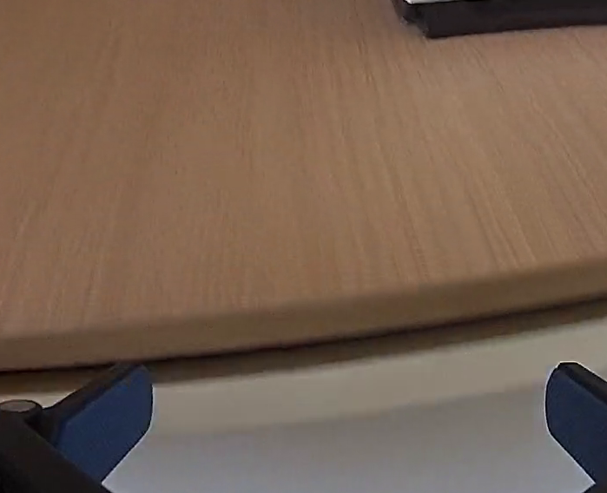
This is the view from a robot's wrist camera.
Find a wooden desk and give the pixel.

(251, 149)

